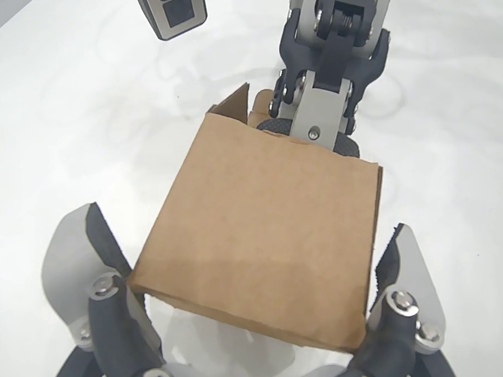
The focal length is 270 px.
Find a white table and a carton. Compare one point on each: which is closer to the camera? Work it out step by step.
White table: pixel (27, 147), depth ~ 19.6 cm
Carton: pixel (272, 203), depth ~ 10.6 cm
Comparison: 10.6 < 19.6
Closer: carton
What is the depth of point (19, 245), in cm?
16.8
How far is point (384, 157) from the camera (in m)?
0.224
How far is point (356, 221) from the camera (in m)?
0.106
